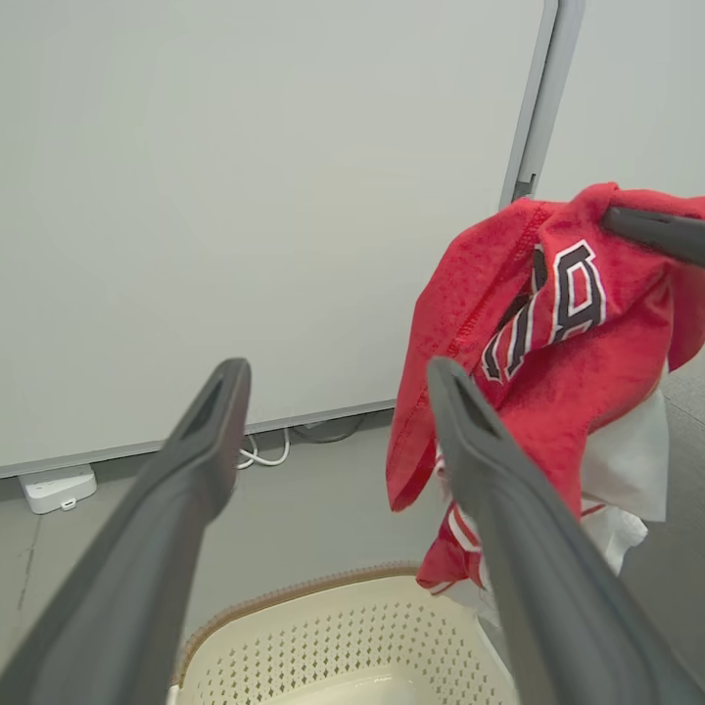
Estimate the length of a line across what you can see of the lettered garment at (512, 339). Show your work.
Actual size ≈ 11.8 cm
Edges: (413, 313), (659, 380)
Size in pixels = √((659 - 413)² + (380 - 313)²) = 255 px
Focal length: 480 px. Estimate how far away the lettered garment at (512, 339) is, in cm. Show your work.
Depth = focal length · actual size / size in pixels = 480 · 11.8 / 255 = 22.2 cm
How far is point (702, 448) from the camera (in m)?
0.46
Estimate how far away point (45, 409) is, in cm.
65.8
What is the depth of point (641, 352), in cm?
20.3
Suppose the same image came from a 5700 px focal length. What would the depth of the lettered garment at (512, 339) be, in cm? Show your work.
Depth = focal length · actual size / size in pixels = 5700 · 11.8 / 255 = 263.8 cm
